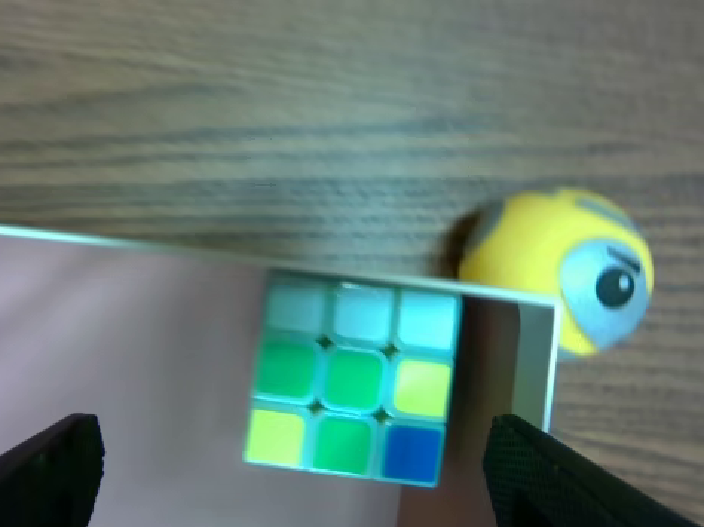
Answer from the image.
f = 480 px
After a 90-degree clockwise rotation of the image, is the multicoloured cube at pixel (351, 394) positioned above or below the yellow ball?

Above

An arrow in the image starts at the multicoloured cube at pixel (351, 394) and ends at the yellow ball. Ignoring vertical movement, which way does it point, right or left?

Right

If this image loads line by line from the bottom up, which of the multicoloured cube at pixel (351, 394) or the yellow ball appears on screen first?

The multicoloured cube

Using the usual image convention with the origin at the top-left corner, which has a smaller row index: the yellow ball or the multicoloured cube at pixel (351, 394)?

The yellow ball

